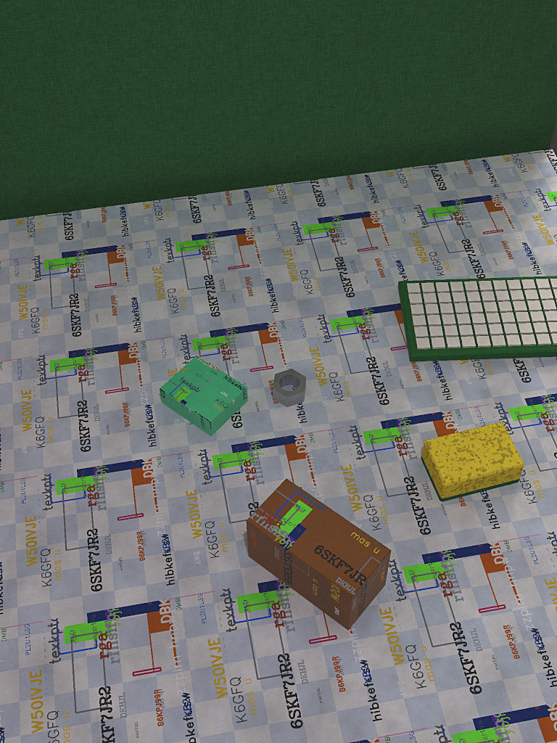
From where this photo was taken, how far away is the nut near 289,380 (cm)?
About 120.6 centimeters.
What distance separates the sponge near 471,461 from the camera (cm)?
About 109.8 centimeters.
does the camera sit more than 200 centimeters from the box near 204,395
No.
